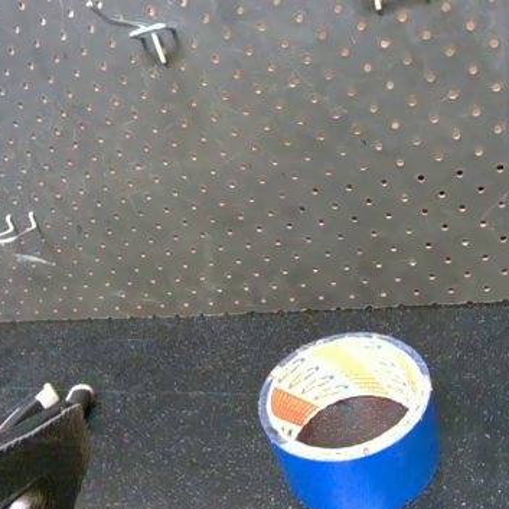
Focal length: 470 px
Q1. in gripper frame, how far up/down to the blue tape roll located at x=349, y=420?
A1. Down by 15.0 centimetres.

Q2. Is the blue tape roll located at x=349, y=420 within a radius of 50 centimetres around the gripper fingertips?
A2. Yep.

